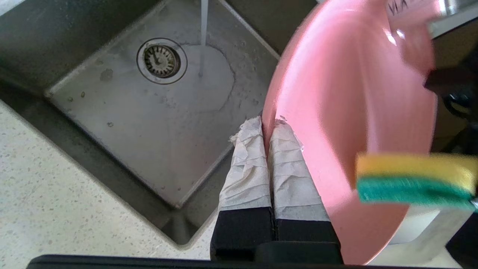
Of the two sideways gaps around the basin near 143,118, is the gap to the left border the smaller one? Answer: Yes
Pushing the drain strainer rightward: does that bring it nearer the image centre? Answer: Yes
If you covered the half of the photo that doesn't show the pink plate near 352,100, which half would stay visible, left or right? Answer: Right
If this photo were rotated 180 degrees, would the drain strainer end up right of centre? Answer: Yes
